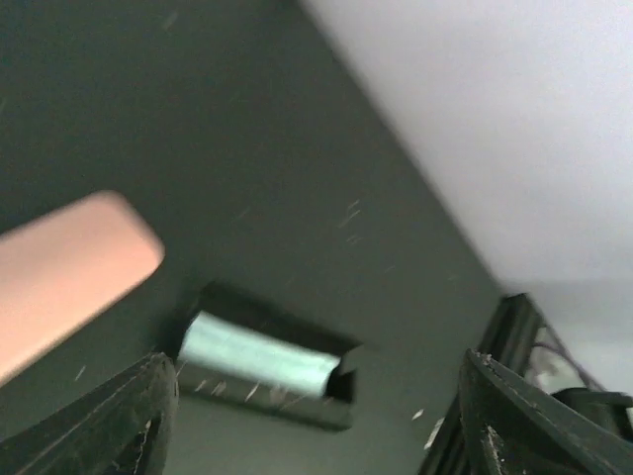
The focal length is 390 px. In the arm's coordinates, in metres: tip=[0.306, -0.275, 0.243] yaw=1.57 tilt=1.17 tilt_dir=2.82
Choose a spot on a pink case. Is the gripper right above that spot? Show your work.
Pink case: at (69, 277)
Where the gripper would land: (109, 455)
Offset right in the picture ~ -0.060 m
Offset up in the picture ~ 0.094 m
Picture right, in the arm's axes = (cos(yaw), sin(yaw)) = (cos(1.57), sin(1.57)) = (0.001, 1.000)
Picture up, in the arm's axes = (-sin(yaw), cos(yaw)) = (-1.000, 0.001)
Move = offset right * picture right + offset up * picture up = -0.060 * (0.001, 1.000) + 0.094 * (-1.000, 0.001) = (-0.094, -0.060) m
Target = tip + move = (0.306, -0.275) + (-0.094, -0.060) = (0.212, -0.335) m
Length of the move = sqrt((-0.094)**2 + (-0.060)**2) = 0.112 m
Lined up (within 0.02 m)? 0.112 >= 0.02, so no
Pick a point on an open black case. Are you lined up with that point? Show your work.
Open black case: at (262, 361)
Where the gripper would land: (109, 455)
Offset right in the picture ~ 0.094 m
Offset up in the picture ~ 0.074 m
Picture right, in the arm's axes = (cos(yaw), sin(yaw)) = (cos(1.57), sin(1.57)) = (0.001, 1.000)
Picture up, in the arm's axes = (-sin(yaw), cos(yaw)) = (-1.000, 0.001)
Move = offset right * picture right + offset up * picture up = 0.094 * (0.001, 1.000) + 0.074 * (-1.000, 0.001) = (-0.074, 0.094) m
Target = tip + move = (0.306, -0.275) + (-0.074, 0.094) = (0.232, -0.181) m
Length of the move = sqrt((-0.074)**2 + 0.094**2) = 0.120 m
Lined up (within 0.02 m)? 0.120 >= 0.02, so no
